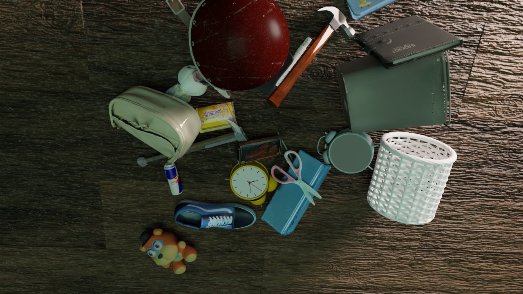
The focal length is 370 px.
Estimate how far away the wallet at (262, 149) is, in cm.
102.4
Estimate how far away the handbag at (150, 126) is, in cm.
91.3
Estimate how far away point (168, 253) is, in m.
1.090
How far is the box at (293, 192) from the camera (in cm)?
107.7
